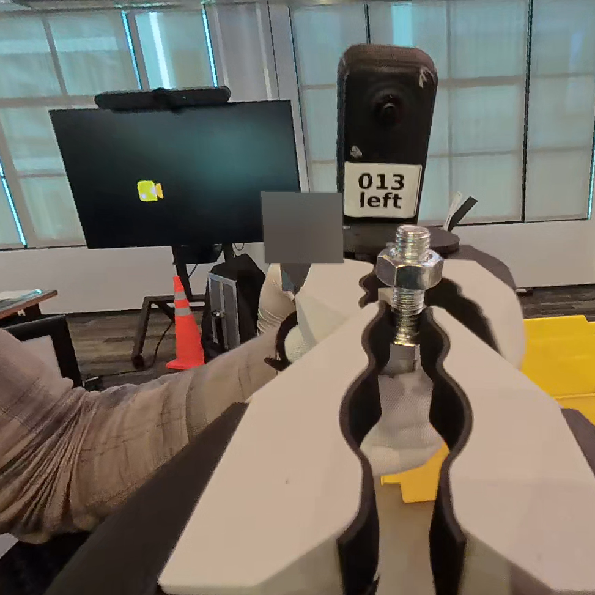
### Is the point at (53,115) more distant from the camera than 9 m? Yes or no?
No.

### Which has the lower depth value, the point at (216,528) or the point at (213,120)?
point at (216,528)

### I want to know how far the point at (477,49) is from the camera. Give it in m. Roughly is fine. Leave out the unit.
4.8

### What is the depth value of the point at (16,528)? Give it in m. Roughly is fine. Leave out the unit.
0.4

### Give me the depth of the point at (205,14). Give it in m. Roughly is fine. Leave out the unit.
5.0

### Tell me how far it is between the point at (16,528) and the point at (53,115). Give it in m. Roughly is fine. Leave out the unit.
4.2

